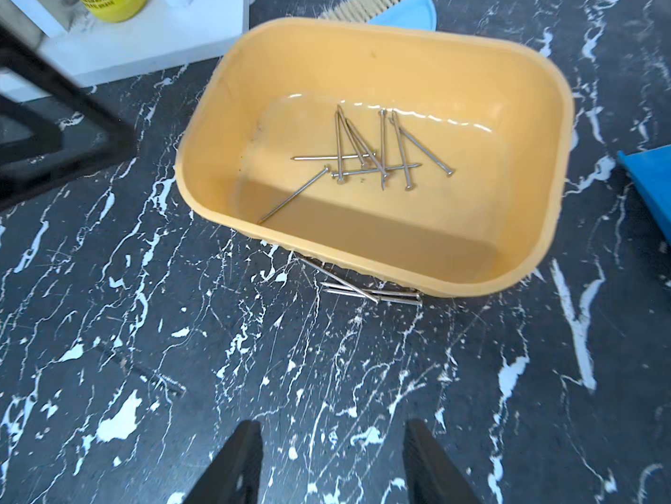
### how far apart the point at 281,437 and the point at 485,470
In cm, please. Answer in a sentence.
The distance separating the point at 281,437 and the point at 485,470 is roughly 13.4 centimeters.

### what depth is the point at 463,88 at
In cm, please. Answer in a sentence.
The z-distance from the camera to the point at 463,88 is 24.7 centimeters.

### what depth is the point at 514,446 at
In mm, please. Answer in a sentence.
In camera coordinates, the point at 514,446 has a depth of 200 millimeters.

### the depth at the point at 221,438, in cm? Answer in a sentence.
The distance from the camera to the point at 221,438 is 22.9 centimeters.

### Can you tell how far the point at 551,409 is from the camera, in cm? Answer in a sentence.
From the lens, the point at 551,409 is about 20.3 centimeters away.

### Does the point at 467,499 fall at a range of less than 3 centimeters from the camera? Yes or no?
No.

